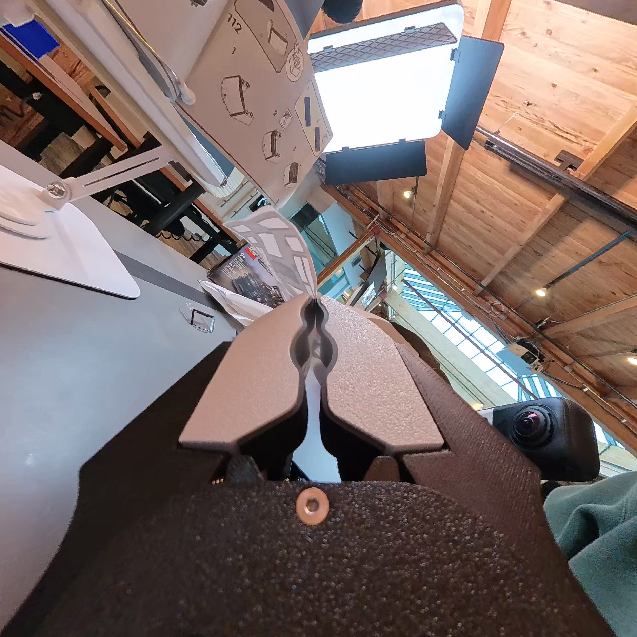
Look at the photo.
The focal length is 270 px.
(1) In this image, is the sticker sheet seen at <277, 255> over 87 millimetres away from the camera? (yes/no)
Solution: yes
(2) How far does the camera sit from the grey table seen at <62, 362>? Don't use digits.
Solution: one hundred seventy millimetres
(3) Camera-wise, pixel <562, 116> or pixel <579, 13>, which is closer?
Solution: pixel <579, 13>
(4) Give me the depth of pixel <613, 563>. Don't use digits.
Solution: two hundred eleven millimetres
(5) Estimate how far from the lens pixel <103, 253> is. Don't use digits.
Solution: three hundred eight millimetres
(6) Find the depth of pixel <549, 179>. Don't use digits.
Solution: two thousand three hundred thirteen millimetres
